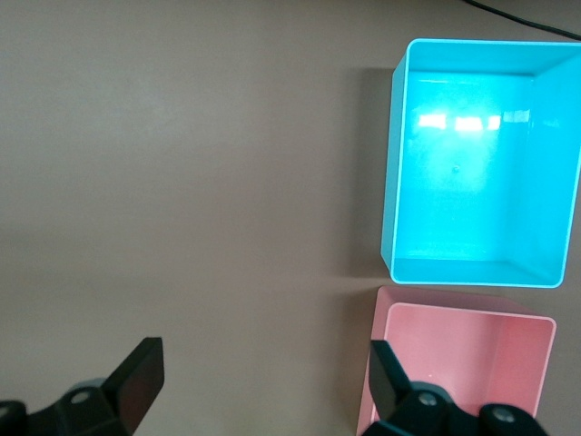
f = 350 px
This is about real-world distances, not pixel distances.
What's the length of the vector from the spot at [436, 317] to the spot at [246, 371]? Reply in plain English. Straight-line distance, the spot at [436, 317] to the spot at [246, 371]: 338 millimeters.
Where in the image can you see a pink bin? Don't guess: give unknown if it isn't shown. [454, 362]
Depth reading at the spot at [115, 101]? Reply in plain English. The depth of the spot at [115, 101] is 544 millimeters.
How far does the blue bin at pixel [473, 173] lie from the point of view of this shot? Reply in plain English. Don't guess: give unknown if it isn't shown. Looking through the camera, the blue bin at pixel [473, 173] is about 557 millimeters away.
